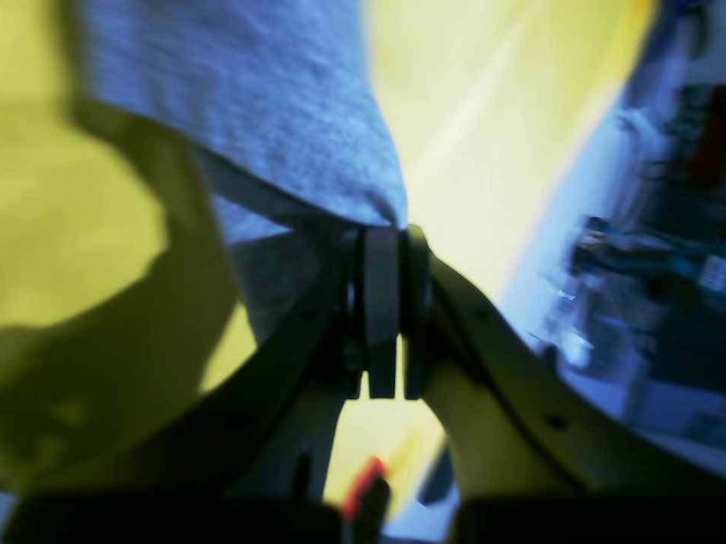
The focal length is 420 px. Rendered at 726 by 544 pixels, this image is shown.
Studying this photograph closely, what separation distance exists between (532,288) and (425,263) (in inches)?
19.16

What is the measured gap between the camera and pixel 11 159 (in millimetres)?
124

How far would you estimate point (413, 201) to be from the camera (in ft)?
0.938

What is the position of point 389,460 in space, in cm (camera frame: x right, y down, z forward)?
(2.3, 16.4, 35.9)

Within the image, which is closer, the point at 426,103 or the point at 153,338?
the point at 153,338

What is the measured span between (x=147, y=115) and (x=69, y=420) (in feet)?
0.351

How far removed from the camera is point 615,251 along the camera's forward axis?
0.610 meters

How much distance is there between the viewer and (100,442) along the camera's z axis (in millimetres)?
155

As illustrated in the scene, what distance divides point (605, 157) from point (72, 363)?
702 mm

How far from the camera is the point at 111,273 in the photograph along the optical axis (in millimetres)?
142

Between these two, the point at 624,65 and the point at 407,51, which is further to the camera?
the point at 624,65

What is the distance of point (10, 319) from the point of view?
0.439 feet

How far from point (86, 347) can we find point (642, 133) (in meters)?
0.838

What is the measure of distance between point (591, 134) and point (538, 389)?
1.916ft

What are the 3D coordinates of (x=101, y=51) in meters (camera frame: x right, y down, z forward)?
(-0.075, -0.064, 0.123)

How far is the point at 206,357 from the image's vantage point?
0.175 m

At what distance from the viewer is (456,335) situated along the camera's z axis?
3.15 inches

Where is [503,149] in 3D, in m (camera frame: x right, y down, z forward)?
(0.128, -0.111, 0.368)

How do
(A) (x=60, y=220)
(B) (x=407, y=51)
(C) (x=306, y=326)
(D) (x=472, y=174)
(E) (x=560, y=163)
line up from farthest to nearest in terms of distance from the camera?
1. (E) (x=560, y=163)
2. (D) (x=472, y=174)
3. (B) (x=407, y=51)
4. (A) (x=60, y=220)
5. (C) (x=306, y=326)

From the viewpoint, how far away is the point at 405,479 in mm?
393

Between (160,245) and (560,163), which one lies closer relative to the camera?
(160,245)

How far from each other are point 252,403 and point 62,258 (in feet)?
0.368

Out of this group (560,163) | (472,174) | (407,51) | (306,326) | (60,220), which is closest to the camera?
(306,326)
